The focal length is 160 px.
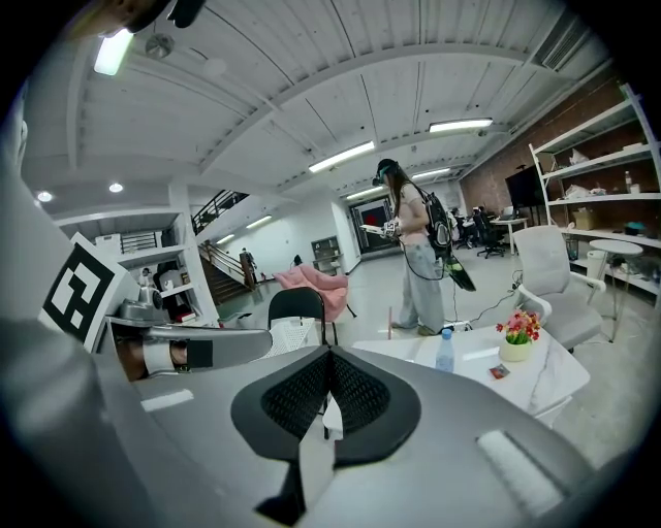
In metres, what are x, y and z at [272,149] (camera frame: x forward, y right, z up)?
(2.184, -1.002, 2.056)

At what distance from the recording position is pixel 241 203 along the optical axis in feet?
14.086

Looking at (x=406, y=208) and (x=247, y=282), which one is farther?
(x=247, y=282)

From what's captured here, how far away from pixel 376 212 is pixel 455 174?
10.874ft

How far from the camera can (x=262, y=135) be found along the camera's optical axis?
179.9cm

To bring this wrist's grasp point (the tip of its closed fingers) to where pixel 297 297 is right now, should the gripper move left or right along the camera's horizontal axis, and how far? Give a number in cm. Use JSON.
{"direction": "left", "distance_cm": 20.1}

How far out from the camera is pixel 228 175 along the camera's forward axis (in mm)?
2407

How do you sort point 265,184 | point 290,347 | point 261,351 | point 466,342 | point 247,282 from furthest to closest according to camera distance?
point 247,282 > point 265,184 > point 290,347 > point 466,342 > point 261,351

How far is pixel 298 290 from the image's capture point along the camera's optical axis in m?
0.977

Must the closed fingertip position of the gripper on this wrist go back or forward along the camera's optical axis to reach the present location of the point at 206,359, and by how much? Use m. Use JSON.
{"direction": "back", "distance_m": 0.024}

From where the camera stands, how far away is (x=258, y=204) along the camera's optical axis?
4.480 m

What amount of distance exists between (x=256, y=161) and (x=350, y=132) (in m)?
1.767

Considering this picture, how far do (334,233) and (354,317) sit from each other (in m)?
3.100

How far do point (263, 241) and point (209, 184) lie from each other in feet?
11.325

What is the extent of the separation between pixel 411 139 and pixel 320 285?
3.350 metres

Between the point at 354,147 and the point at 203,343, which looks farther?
the point at 354,147

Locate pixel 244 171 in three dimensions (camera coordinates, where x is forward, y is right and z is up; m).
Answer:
(2.552, -1.707, 1.927)

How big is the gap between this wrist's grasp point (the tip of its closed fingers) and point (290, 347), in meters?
0.959

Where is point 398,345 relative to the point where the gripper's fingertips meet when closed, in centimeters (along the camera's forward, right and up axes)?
(60.6, 34.8, -33.7)

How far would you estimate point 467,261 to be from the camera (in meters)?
2.838

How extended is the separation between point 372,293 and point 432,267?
1692mm

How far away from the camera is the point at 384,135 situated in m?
2.403

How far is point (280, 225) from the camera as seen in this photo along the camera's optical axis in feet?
16.825

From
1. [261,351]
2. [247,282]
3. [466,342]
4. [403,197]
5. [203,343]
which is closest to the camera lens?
[203,343]

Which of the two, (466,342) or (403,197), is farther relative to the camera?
(403,197)

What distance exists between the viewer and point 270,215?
5.052 m

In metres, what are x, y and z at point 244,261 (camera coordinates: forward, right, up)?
(4.532, -2.717, 0.249)
